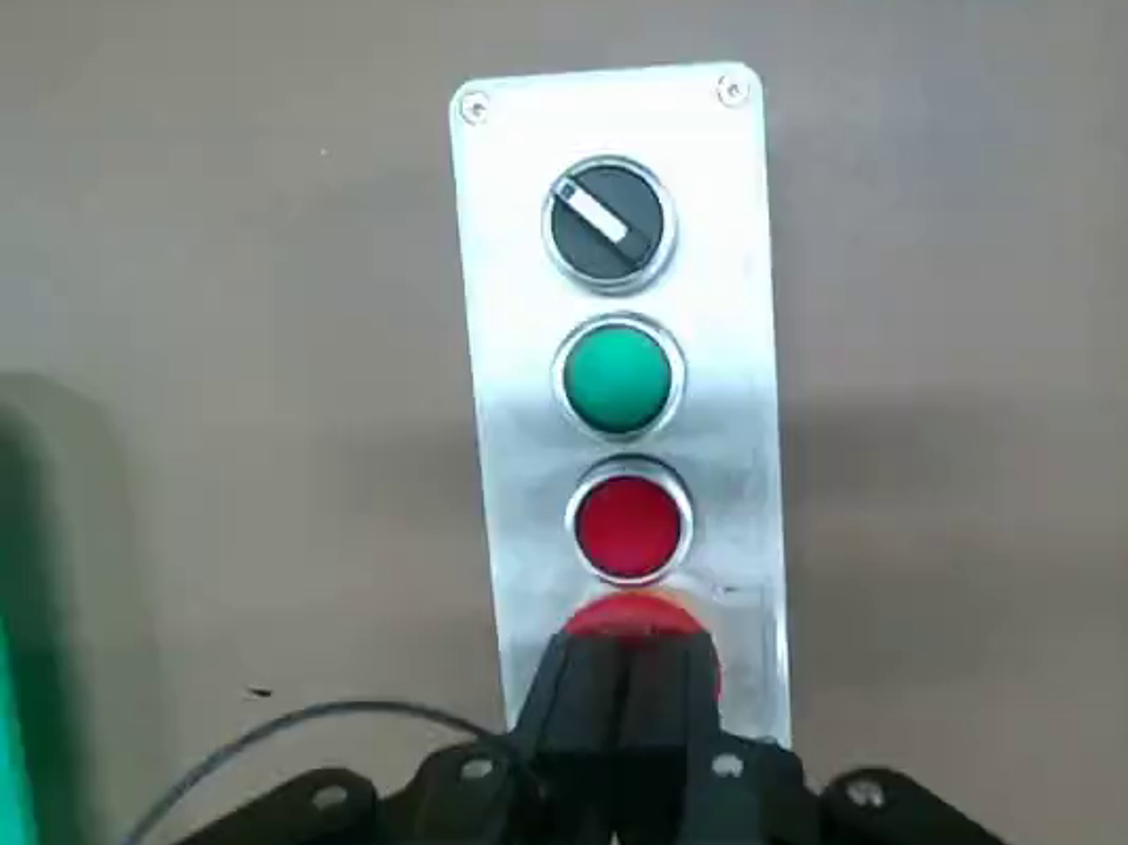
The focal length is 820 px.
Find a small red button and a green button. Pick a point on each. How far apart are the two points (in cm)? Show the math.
Small red button: at (628, 522), depth ≈ 18.3 cm
Green button: at (619, 372), depth ≈ 18.0 cm
Gap in the image plane ≈ 3.3 cm
Depth gap = 18.3 − 18.0 = 0.3 cm
Total distance = √(gap in the image plane² + depth gap²) = √(3.3² + 0.3²) = 3.3 cm
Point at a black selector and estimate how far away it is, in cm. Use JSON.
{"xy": [607, 224], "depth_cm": 17.3}
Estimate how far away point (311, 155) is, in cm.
25.1
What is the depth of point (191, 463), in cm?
26.6
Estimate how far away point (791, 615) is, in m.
0.267
